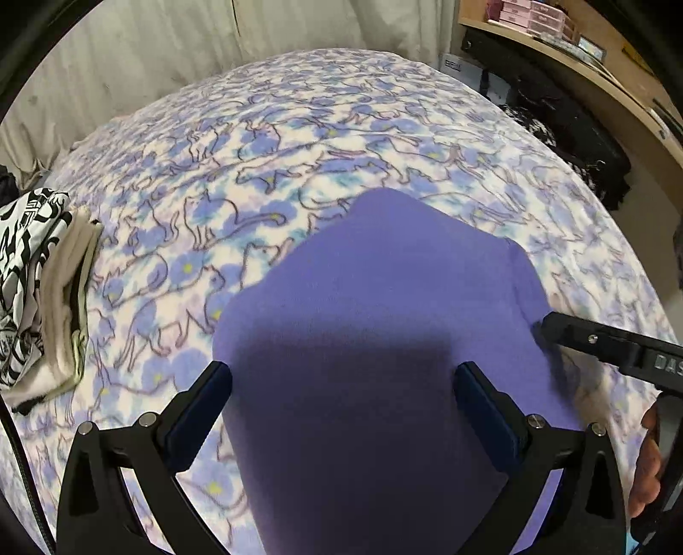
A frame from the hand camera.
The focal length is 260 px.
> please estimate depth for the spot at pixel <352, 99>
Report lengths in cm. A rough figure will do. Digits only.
40
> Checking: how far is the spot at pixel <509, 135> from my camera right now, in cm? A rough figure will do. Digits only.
36
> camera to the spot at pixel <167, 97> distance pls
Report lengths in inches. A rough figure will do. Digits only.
20
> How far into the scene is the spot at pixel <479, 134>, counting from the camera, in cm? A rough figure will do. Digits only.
35
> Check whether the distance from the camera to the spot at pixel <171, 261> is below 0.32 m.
Yes.
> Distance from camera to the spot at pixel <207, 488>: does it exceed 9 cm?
Yes.
